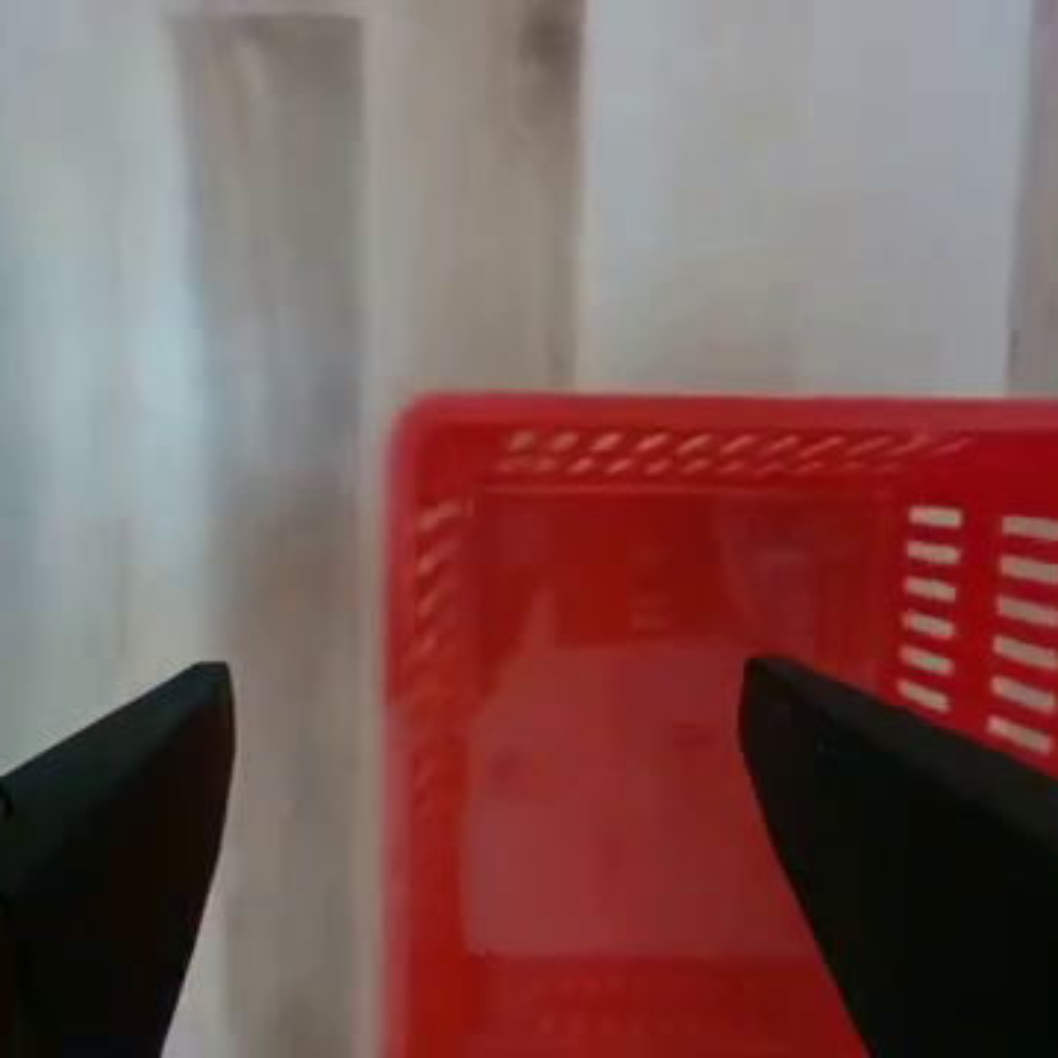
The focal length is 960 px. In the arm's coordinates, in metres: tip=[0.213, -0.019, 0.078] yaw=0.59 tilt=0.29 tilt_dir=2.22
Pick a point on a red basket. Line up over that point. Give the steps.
Red basket: pixel (627, 736)
Going straight down, the gripper lands at: (458, 605)
Offset right in the image ≈ 0.037 m
Offset up in the image ≈ -0.028 m
Image right, in the arm's axes = (cos(yaw), sin(yaw)) = (cos(0.59), sin(0.59)) = (0.831, 0.556)
Image up, in the arm's axes = (-sin(yaw), cos(yaw)) = (-0.556, 0.831)
Move = offset right · image right + offset up · image up = 0.037 · (0.831, 0.556) + (-0.028) · (-0.556, 0.831) = (0.046, -0.003) m
Goal = tip + move = (0.213, -0.019) + (0.046, -0.003) = (0.259, -0.022) m
Distance to move = √(0.046² + (-0.003)²) = 0.046 m
Lined up already (within 0.02 m)? 0.046 ≥ 0.02, so no
